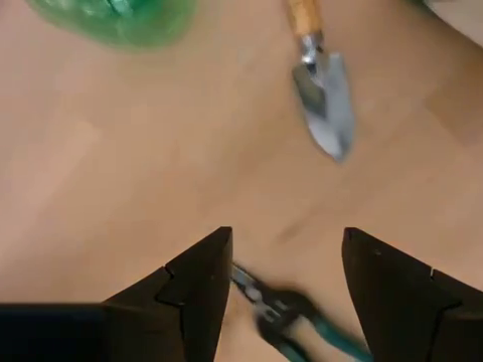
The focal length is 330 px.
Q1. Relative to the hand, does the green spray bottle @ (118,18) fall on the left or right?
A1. Left.

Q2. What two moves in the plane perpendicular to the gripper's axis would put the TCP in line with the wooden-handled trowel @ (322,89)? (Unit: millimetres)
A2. 32 mm right, then 41 mm up.

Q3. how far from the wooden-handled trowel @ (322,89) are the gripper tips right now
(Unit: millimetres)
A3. 133 mm.

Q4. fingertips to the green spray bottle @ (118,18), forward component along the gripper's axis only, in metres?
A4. 0.132 m.

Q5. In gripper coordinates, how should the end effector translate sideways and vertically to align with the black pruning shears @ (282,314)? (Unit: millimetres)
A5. 9 mm right, then 125 mm down.

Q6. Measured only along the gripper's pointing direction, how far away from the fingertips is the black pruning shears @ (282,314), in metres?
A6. 0.105 m.

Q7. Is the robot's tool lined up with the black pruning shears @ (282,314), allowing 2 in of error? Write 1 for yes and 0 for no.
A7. 0

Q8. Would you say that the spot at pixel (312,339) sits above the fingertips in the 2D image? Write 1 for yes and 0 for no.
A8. 0.

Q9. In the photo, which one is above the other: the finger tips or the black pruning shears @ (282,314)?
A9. The finger tips.

